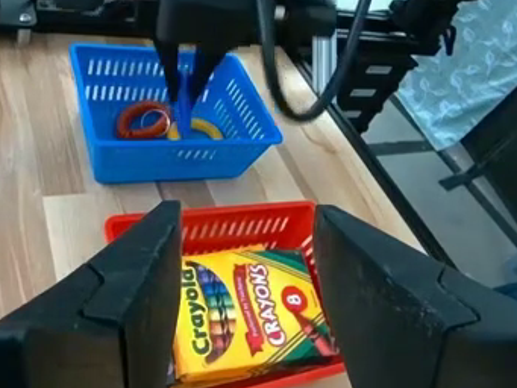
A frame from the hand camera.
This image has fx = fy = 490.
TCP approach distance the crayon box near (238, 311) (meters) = 0.14
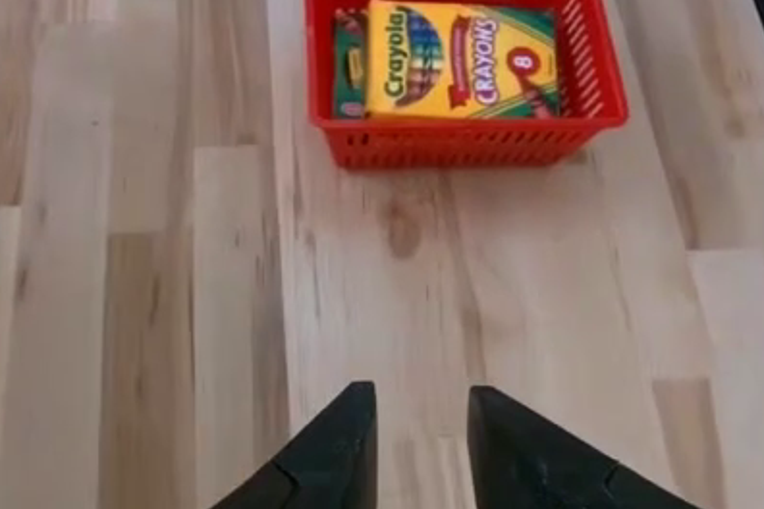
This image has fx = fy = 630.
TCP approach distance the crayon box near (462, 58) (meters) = 0.25
